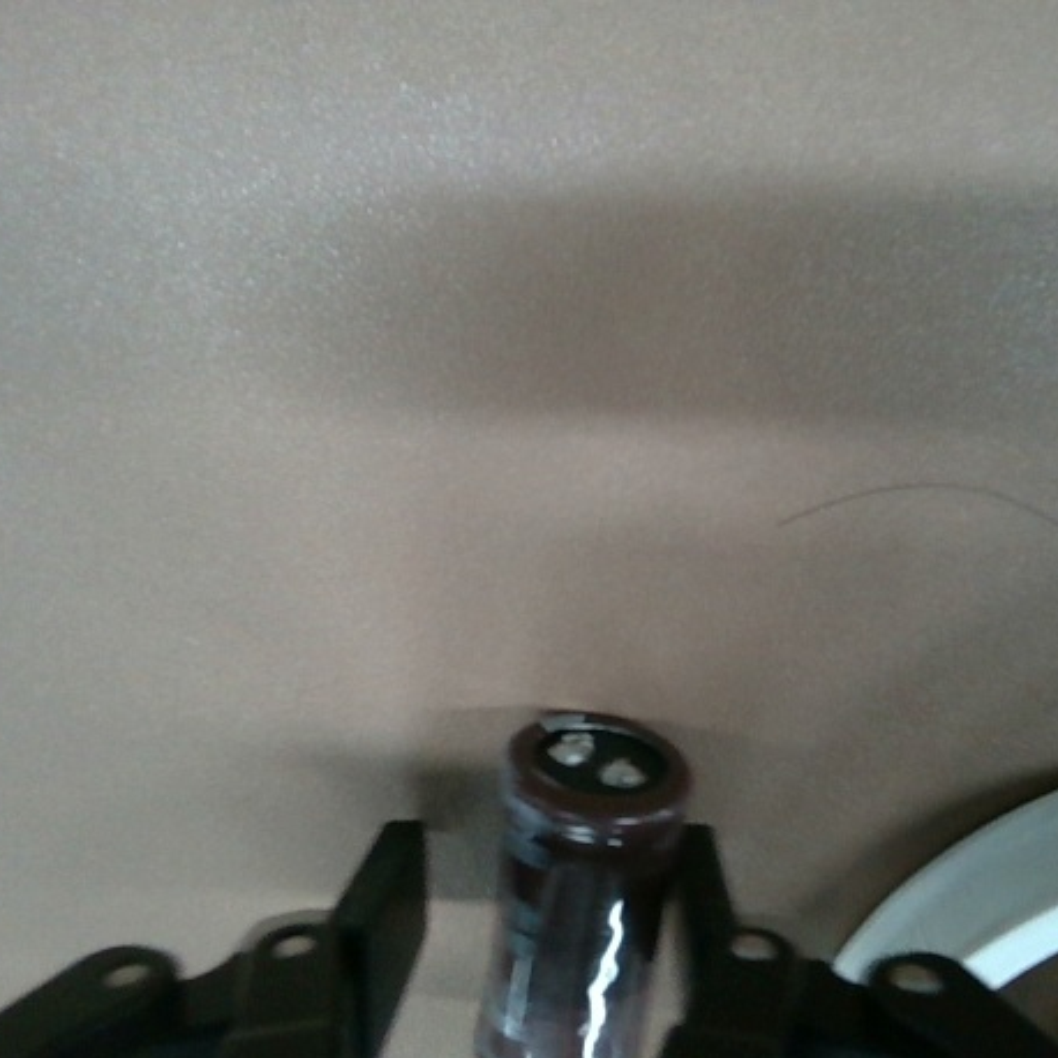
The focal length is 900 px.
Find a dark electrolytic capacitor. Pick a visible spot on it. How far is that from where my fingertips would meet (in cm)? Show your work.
Where the fingertips would meet: at (544, 903), depth: about 16.4 cm
Dark electrolytic capacitor: at (590, 867), depth: about 13.0 cm
Ahead = object depth - fingertip depth = 13.0 - 16.4 = -3.4 cm
Right of the fingertips: about 0.9 cm
Down from the fingertips: about -1.8 cm
Total distance = sqrt(ahead^2 + right^2 + down^2) = sqrt((-3.4)^2 + 0.9^2 + (-1.8)^2) = 4.0 cm
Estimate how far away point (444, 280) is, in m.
0.13
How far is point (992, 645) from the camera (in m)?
0.15
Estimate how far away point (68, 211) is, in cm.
13.0
